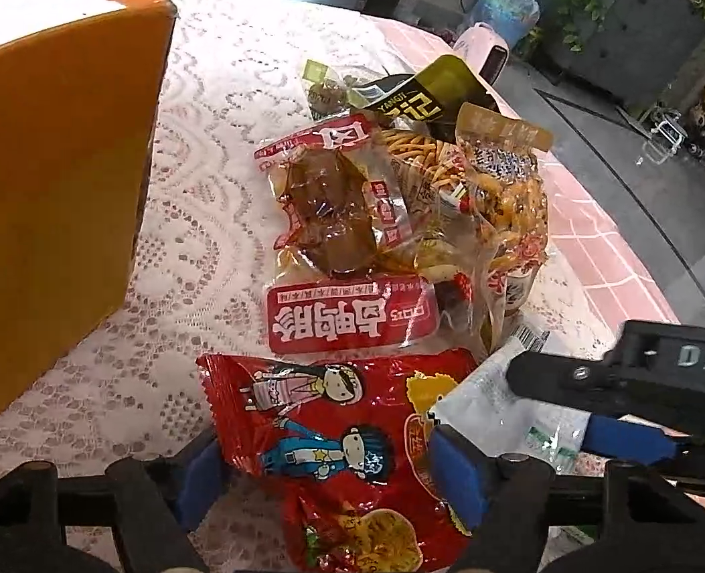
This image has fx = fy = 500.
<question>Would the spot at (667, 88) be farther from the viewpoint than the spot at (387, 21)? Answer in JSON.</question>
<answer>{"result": true}</answer>
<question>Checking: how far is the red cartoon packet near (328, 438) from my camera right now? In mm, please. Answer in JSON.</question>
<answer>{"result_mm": 157}</answer>
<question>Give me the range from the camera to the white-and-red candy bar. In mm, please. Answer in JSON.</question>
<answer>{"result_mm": null}</answer>
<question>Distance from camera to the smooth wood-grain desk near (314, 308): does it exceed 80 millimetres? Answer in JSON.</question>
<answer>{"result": null}</answer>
